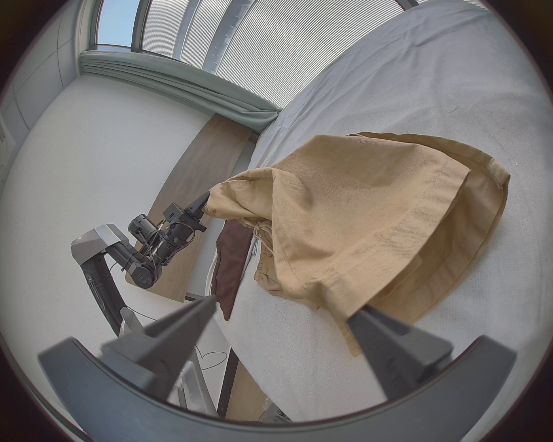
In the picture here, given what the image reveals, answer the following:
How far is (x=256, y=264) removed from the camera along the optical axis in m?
0.41

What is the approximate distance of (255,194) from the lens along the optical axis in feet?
0.89

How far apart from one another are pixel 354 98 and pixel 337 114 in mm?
63

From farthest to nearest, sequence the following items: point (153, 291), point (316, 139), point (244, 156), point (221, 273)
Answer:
1. point (244, 156)
2. point (153, 291)
3. point (221, 273)
4. point (316, 139)

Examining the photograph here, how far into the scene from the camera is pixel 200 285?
2.723ft

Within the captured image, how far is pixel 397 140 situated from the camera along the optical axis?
124mm

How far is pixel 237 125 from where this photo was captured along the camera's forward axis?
1.21 meters

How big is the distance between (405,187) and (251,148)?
4.366 ft

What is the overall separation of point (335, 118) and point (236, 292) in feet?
1.89

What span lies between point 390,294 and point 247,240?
0.40 meters

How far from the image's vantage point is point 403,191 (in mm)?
114

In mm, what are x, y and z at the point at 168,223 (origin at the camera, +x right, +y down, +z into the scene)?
(-237, 6, 284)

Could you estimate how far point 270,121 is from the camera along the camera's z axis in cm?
109.4

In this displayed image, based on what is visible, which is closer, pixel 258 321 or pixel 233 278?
pixel 258 321

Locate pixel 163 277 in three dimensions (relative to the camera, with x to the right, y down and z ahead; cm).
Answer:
(-66.0, 32.9, 71.4)

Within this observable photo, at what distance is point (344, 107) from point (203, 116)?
4.486 ft

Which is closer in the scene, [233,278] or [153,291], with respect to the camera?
[233,278]

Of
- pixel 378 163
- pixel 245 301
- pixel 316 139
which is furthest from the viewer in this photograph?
pixel 245 301

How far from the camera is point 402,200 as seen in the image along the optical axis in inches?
4.44

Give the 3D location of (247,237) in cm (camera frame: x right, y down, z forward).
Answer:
(-9.0, 5.3, 46.7)

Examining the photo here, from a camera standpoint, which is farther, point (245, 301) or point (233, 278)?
point (233, 278)

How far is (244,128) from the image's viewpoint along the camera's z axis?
4.065 feet

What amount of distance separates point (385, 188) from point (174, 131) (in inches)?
56.90
